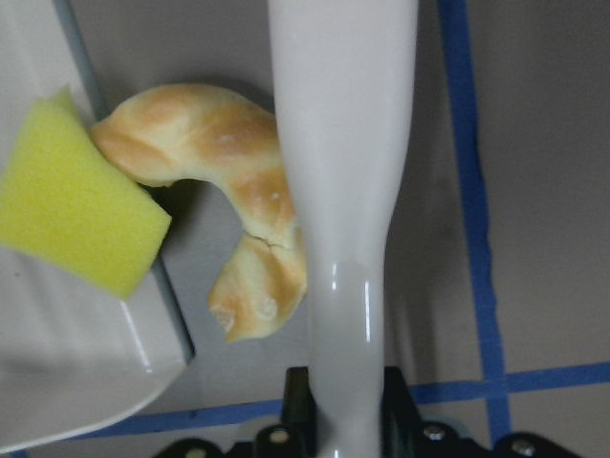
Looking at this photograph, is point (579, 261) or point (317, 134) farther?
point (579, 261)

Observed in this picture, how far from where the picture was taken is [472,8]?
0.540 ft

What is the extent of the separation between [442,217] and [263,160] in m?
0.076

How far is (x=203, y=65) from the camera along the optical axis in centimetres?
17.9

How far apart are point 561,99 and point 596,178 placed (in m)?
0.034

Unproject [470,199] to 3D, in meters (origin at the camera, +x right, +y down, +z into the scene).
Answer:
(0.066, -0.012, 0.182)

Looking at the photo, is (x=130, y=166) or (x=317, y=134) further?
(x=130, y=166)

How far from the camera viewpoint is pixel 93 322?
20.9 cm

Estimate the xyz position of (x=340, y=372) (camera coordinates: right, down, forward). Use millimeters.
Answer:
(10, 40, 128)

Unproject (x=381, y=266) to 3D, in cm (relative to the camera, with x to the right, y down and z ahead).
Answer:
(2.1, 1.0, 12.9)

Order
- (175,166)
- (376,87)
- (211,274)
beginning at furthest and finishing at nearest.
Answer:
(211,274), (175,166), (376,87)

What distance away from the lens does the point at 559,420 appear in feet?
0.661

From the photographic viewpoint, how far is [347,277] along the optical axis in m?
0.125

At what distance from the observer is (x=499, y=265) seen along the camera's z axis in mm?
187

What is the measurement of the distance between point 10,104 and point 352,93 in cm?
14.8

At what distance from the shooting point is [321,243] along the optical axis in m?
0.125

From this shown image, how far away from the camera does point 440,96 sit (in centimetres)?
17.3

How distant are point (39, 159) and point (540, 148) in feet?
0.614

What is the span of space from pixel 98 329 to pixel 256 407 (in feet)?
0.263

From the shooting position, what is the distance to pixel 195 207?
19.3 cm

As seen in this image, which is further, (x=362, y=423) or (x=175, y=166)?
(x=175, y=166)

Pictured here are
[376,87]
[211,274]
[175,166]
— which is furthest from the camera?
[211,274]

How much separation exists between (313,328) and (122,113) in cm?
10.1
